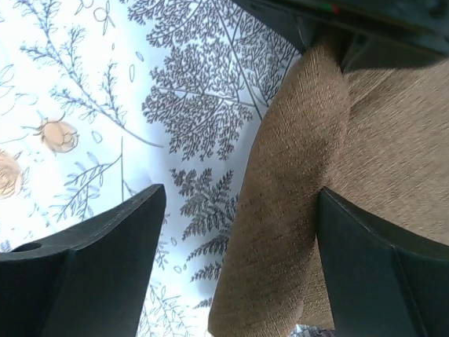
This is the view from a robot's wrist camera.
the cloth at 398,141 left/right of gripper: right
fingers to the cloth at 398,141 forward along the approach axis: 3.4 cm
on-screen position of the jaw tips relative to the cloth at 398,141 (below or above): below
